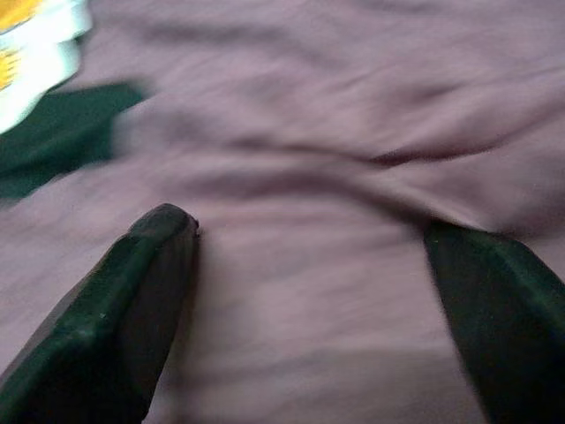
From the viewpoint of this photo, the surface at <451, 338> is 8.0 cm away.
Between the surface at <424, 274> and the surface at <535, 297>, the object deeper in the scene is the surface at <424, 274>.
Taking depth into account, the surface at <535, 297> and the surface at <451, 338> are 2.4 cm apart.
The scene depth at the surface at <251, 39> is 14.3 cm.
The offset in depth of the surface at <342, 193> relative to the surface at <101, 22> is -8.6 cm.
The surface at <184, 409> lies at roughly 8.0 cm from the camera.
